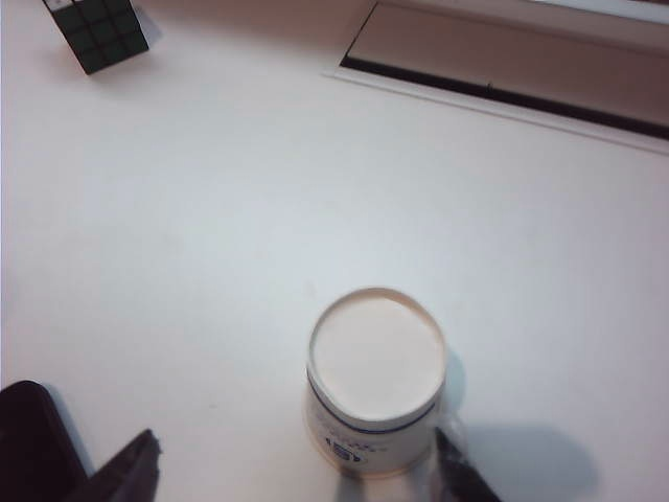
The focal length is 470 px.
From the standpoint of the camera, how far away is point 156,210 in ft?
1.095

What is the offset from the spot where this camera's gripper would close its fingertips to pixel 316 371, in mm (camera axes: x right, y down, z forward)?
(0, 10, 88)

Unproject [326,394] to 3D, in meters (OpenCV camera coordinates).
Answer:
(-0.005, 0.054, 0.178)

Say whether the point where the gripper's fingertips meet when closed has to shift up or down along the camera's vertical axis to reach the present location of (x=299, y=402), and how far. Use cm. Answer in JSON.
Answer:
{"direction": "down", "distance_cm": 4.6}

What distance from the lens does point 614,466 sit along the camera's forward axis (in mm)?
237

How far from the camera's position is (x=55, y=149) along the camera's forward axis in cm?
36.9

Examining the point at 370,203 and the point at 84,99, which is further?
the point at 84,99

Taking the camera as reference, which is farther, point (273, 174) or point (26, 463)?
point (273, 174)

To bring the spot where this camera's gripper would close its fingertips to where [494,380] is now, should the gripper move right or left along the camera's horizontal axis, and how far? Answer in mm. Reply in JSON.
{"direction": "right", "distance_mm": 94}

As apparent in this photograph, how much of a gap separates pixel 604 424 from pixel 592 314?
63 mm

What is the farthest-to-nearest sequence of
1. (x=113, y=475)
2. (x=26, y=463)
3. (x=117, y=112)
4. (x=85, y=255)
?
(x=117, y=112), (x=85, y=255), (x=26, y=463), (x=113, y=475)

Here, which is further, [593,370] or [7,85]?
[7,85]

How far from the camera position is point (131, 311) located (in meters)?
0.294

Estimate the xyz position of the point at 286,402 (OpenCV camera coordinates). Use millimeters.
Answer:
(-29, 84, 261)

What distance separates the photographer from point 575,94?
376 mm

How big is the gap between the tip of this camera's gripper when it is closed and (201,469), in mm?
179

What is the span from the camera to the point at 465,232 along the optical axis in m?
0.314

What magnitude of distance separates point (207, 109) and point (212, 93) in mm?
19

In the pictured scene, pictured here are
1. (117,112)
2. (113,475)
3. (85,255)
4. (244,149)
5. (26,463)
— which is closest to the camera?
(113,475)

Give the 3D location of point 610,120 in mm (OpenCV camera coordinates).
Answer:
(204, -97, 360)

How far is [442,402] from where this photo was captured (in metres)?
0.258

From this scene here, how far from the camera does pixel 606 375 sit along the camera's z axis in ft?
0.857

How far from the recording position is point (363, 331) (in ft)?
0.631

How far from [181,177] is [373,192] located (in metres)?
0.141

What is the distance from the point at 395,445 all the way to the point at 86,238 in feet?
0.814

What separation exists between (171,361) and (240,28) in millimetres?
314

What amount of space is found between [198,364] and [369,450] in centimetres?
12.0
